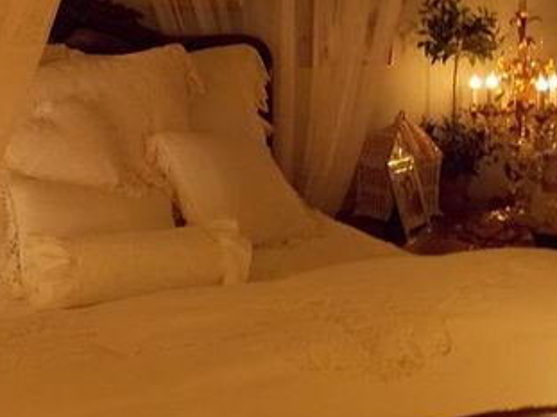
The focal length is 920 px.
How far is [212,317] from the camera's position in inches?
73.8

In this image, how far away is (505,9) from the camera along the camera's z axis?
3796 mm

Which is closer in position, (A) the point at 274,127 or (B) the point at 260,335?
(B) the point at 260,335

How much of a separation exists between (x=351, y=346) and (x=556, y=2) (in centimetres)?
254

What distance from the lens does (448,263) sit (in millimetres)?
2226

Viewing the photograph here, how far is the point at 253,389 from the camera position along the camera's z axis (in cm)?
153

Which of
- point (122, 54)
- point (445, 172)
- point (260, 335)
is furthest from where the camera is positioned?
point (445, 172)

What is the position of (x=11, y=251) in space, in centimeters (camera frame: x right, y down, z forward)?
(-65, 11, 220)

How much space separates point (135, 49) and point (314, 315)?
55.9 inches

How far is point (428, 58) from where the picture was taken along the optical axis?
3.65 meters

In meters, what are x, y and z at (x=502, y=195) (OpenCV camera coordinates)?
(0.89, -0.06, 3.79)

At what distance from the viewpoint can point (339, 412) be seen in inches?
58.1

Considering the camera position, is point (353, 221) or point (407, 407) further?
point (353, 221)

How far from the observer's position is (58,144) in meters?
2.38

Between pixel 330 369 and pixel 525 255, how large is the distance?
864mm

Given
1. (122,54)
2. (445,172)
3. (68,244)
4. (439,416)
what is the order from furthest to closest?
(445,172) > (122,54) > (68,244) > (439,416)

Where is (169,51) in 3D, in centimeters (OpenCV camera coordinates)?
(-34, -49, 280)

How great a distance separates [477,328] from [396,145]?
5.06 ft

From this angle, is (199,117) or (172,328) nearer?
(172,328)

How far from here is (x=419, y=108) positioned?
12.2 ft

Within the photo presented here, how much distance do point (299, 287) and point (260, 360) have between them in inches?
17.5

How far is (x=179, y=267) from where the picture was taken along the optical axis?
7.07ft

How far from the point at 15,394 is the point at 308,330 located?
0.58 meters
